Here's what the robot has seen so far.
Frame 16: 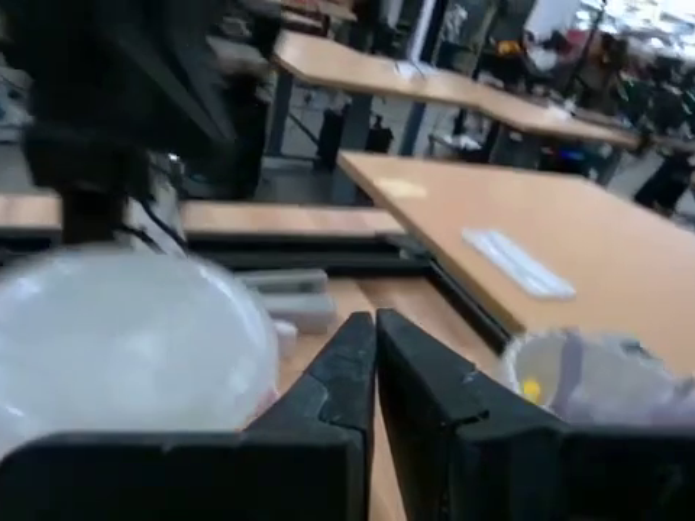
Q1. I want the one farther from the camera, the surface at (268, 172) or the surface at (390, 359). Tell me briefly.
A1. It's the surface at (268, 172).

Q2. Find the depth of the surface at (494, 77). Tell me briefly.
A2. It's about 3.26 m away.

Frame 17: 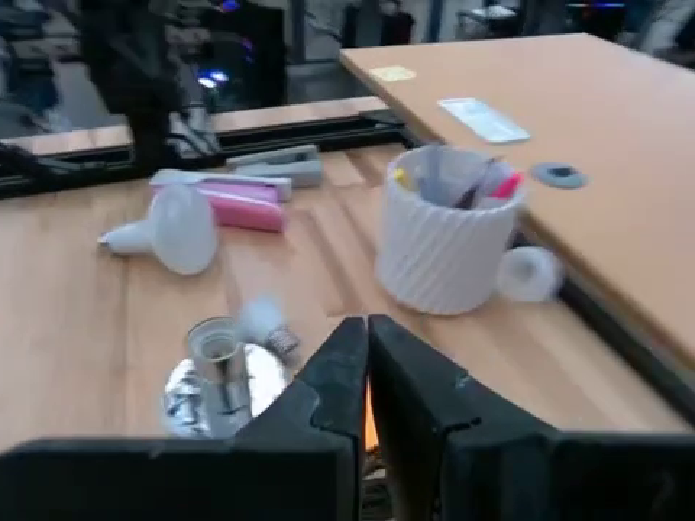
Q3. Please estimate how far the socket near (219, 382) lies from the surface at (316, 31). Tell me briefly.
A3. Around 3.17 m, point to point.

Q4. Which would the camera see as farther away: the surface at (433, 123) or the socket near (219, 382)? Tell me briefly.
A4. The surface at (433, 123) is farther.

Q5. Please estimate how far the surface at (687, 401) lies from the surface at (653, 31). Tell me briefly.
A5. They're about 3.14 m apart.

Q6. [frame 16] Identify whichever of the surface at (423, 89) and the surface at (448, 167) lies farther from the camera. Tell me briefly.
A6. Looks like the surface at (423, 89).

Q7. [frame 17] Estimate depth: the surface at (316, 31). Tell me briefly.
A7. Around 3.06 m.

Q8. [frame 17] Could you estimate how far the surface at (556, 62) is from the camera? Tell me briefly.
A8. The camera is 1.07 m from the surface at (556, 62).

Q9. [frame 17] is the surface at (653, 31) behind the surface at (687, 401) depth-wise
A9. Yes

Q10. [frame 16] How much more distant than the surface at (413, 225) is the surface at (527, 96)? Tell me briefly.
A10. The surface at (527, 96) is farther by 2.31 m.

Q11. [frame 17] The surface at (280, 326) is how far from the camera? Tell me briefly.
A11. Its depth is about 0.41 m.

